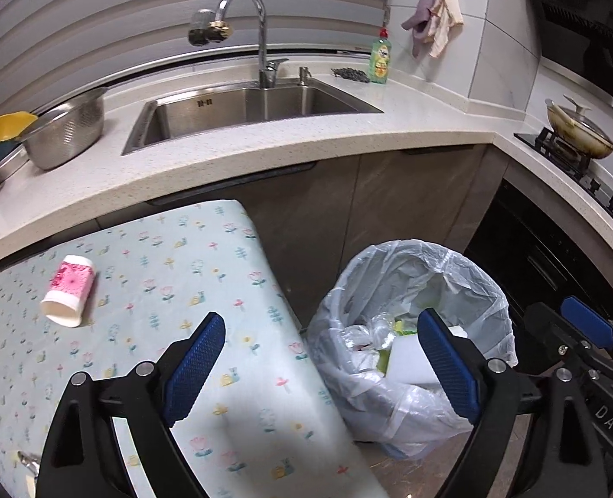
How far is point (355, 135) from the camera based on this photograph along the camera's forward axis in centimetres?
44.1

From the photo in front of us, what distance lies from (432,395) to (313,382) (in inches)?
4.43

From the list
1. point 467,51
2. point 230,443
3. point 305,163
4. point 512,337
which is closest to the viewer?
point 230,443

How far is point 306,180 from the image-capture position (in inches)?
19.01

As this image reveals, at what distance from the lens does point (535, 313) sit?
0.11 metres

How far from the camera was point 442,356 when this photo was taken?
8.4 centimetres

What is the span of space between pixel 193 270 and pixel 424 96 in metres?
0.92

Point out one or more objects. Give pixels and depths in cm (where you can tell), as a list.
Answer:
- paper cup (69, 290)
- bench (180, 259): 31.5 cm

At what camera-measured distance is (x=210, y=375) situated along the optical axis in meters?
0.22

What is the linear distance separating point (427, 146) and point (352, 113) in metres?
0.19

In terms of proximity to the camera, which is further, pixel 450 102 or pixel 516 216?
pixel 450 102

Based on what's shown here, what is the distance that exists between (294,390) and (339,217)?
44.0cm

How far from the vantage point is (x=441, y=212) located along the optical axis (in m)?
0.80

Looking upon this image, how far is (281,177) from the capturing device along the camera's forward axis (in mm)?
457

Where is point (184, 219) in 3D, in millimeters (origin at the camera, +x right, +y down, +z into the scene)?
(-182, -42, 368)

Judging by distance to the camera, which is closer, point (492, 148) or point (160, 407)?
point (160, 407)

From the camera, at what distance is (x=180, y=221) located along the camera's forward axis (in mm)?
364

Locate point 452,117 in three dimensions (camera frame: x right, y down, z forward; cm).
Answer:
(42.1, -37.8, 62.0)
